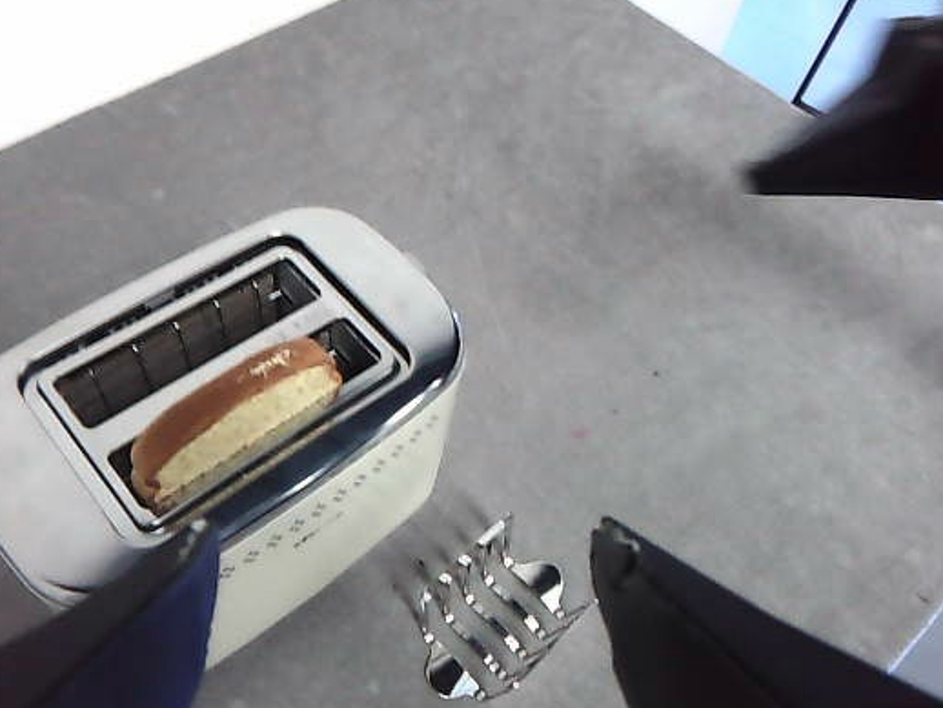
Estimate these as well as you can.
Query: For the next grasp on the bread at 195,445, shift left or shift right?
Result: Going by the photo, left.
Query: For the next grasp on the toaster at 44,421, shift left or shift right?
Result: Going by the photo, left.
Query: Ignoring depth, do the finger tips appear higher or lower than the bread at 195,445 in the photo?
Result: The finger tips are lower in the photo.
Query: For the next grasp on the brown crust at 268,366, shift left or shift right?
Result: Going by the photo, left.
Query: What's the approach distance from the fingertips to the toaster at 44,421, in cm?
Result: Looks like 25.2 cm.
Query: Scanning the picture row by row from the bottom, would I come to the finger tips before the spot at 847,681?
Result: No.
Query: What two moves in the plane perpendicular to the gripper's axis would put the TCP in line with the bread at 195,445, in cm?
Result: The alignment correction needed for the bread at 195,445 in the tool frame is 9.2 cm to the left and 7.8 cm down.
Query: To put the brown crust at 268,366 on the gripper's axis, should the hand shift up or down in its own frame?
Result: You'd move down.
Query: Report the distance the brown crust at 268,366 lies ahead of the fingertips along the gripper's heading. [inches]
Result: 9.1 in along the approach axis.
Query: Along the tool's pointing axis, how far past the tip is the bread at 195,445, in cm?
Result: 20.9 cm more.
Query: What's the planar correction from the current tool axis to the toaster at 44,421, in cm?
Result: Move 17.5 cm to the left and 8.6 cm down.
